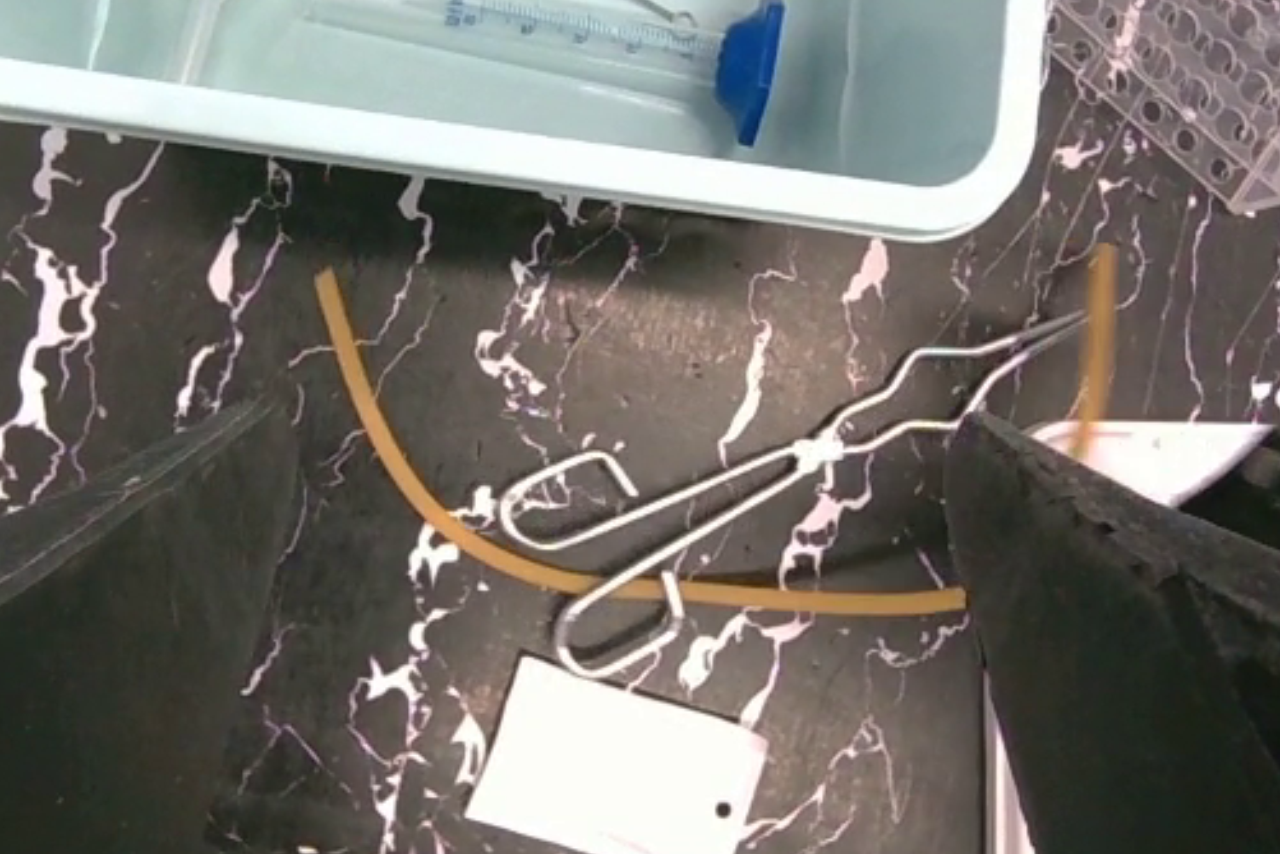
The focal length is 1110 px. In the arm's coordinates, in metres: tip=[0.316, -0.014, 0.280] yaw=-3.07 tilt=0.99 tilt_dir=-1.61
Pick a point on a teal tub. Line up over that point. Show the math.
Teal tub: pixel (461, 157)
Going straight down, the gripper lands at: (511, 416)
Gap right in the picture ≈ -0.021 m
Gap up in the picture ≈ 0.063 m
Picture right, in the arm's axes = (cos(yaw), sin(yaw)) = (cos(-3.07), sin(-3.07)) = (-0.997, -0.072)
Picture up, in the arm's axes = (-sin(yaw), cos(yaw)) = (0.072, -0.997)
Move = gap right × picture right + gap up × picture up = -0.021 × (-0.997, -0.072) + 0.063 × (0.072, -0.997) = (0.025, -0.061) m
New position = tip + move = (0.316, -0.014) + (0.025, -0.061) = (0.341, -0.075) m
Distance to move = √(0.025² + (-0.061)²) = 0.066 m
Lined up before moving (within 0.02 m)? 0.066 ≥ 0.02, so no
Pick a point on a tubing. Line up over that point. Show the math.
Tubing: pixel (410, 497)
Going straight down, the gripper lands at: (511, 416)
Gap right in the picture ≈ -0.036 m
Gap up in the picture ≈ -0.029 m
Picture right, in the arm's axes = (cos(yaw), sin(yaw)) = (cos(-3.07), sin(-3.07)) = (-0.997, -0.072)
Picture up, in the arm's axes = (-sin(yaw), cos(yaw)) = (0.072, -0.997)
Move = gap right × picture right + gap up × picture up = -0.036 × (-0.997, -0.072) + (-0.029) × (0.072, -0.997) = (0.034, 0.032) m
New position = tip + move = (0.316, -0.014) + (0.034, 0.032) = (0.350, 0.018) m
Distance to move = √(0.034² + 0.032²) = 0.047 m
Lined up before moving (within 0.02 m)? 0.047 ≥ 0.02, so no
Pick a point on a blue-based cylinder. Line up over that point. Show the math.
Blue-based cylinder: pixel (550, 29)
Going straight down, the gripper lands at: (511, 416)
Gap right in the picture ≈ 0.012 m
Gap up in the picture ≈ 0.142 m
Picture right, in the arm's axes = (cos(yaw), sin(yaw)) = (cos(-3.07), sin(-3.07)) = (-0.997, -0.072)
Picture up, in the arm's axes = (-sin(yaw), cos(yaw)) = (0.072, -0.997)
Move = gap right × picture right + gap up × picture up = 0.012 × (-0.997, -0.072) + 0.142 × (0.072, -0.997) = (-0.002, -0.142) m
New position = tip + move = (0.316, -0.014) + (-0.002, -0.142) = (0.314, -0.156) m
Distance to move = √((-0.002)² + (-0.142)²) = 0.142 m
Lined up before moving (within 0.02 m)? 0.142 ≥ 0.02, so no
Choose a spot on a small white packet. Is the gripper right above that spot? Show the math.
Small white packet: pixel (619, 776)
Going straight down, the gripper lands at: (511, 416)
Gap right in the picture ≈ 0.040 m
Gap up in the picture ≈ -0.130 m
Picture right, in the arm's axes = (cos(yaw), sin(yaw)) = (cos(-3.07), sin(-3.07)) = (-0.997, -0.072)
Picture up, in the arm's axes = (-sin(yaw), cos(yaw)) = (0.072, -0.997)
Move = gap right × picture right + gap up × picture up = 0.040 × (-0.997, -0.072) + (-0.130) × (0.072, -0.997) = (-0.049, 0.127) m
New position = tip + move = (0.316, -0.014) + (-0.049, 0.127) = (0.267, 0.113) m
Distance to move = √((-0.049)² + 0.127²) = 0.136 m
Lined up (within 0.02 m)? 0.136 ≥ 0.02, so no
